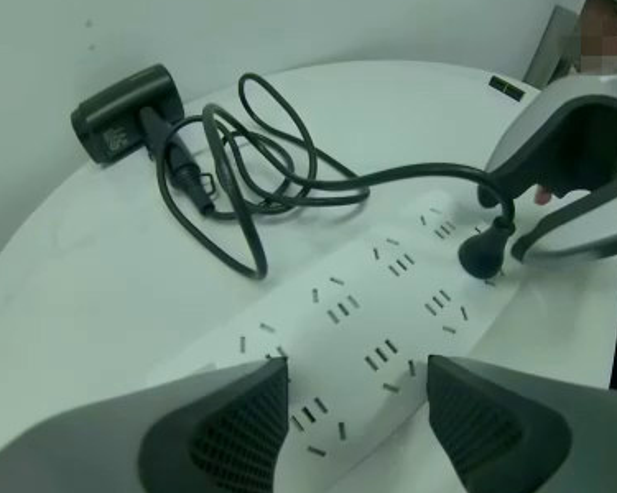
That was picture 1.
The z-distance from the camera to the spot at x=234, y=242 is 18 cm.
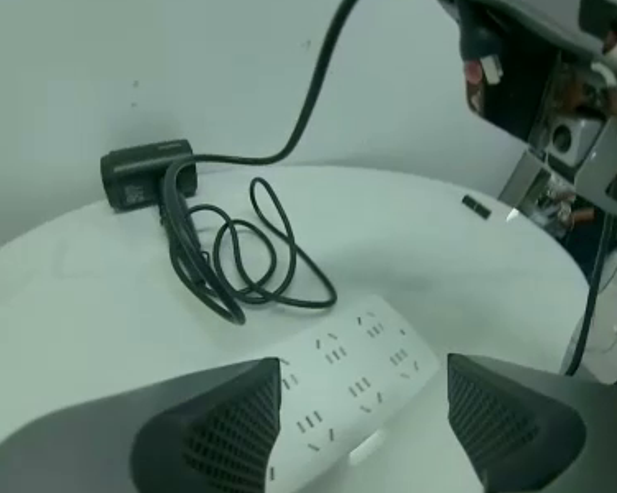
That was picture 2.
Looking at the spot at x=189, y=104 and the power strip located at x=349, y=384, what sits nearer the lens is the power strip located at x=349, y=384.
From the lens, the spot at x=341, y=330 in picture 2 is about 19 cm away.
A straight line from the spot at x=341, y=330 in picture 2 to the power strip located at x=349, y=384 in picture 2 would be 4 cm long.
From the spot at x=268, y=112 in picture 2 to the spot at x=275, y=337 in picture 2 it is 34 cm.
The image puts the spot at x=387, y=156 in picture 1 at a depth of 23 cm.
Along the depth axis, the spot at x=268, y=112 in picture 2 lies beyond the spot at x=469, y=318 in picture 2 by 13 cm.
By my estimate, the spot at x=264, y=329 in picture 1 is 12 cm from the camera.
